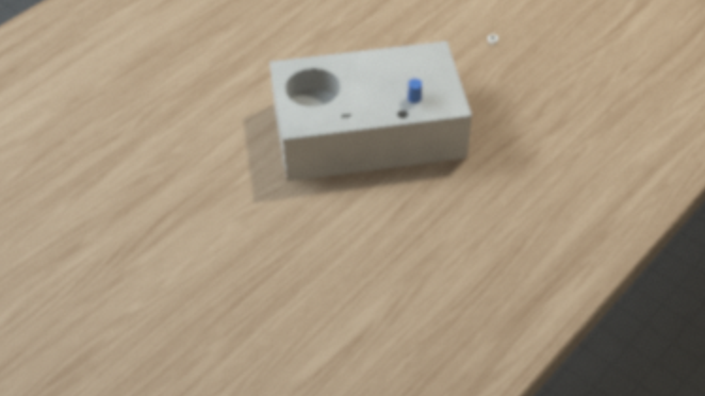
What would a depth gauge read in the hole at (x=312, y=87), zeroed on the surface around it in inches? 1.1 inches
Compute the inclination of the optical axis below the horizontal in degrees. 50°
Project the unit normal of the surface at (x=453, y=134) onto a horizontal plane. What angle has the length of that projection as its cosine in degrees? 0°
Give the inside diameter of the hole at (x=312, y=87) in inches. 2.0 inches
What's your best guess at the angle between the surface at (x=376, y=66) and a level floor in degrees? 0°
